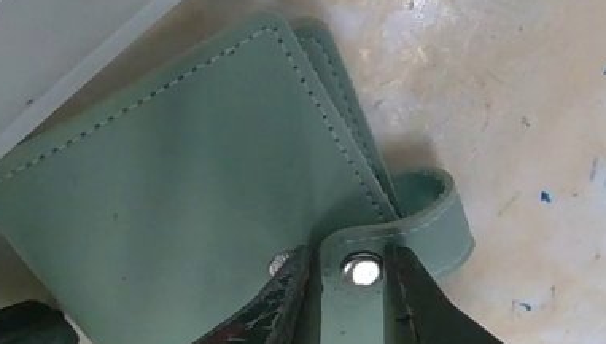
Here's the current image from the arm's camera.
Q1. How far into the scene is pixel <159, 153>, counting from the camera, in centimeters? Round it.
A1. 14

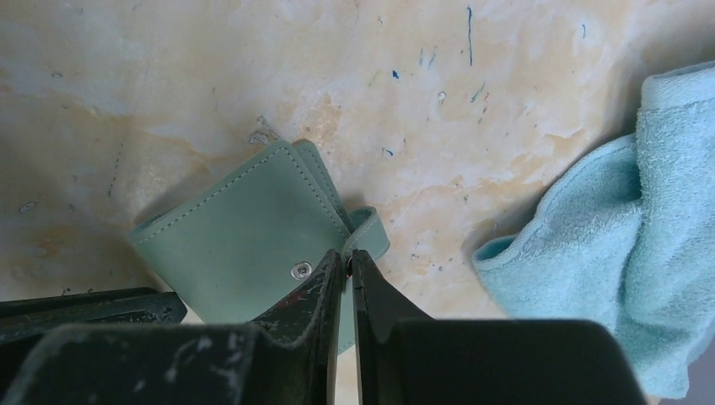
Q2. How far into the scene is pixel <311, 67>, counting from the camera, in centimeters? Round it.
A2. 14

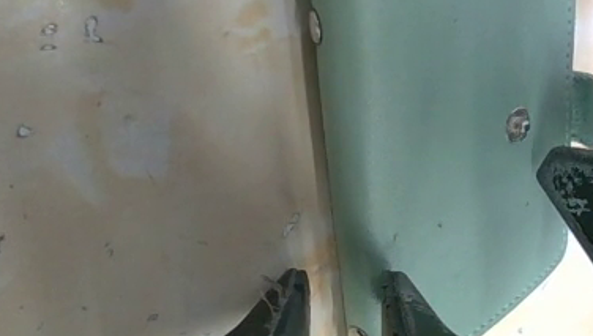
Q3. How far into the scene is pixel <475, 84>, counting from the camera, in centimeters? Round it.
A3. 15

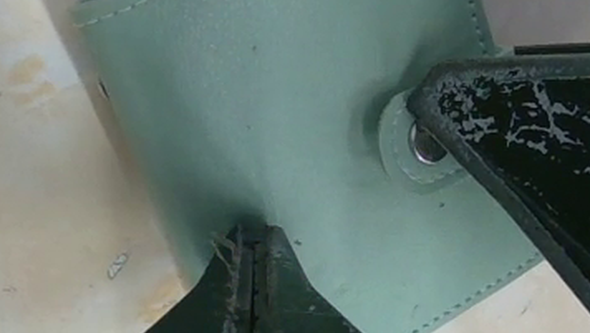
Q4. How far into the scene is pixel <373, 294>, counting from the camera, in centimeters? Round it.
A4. 16

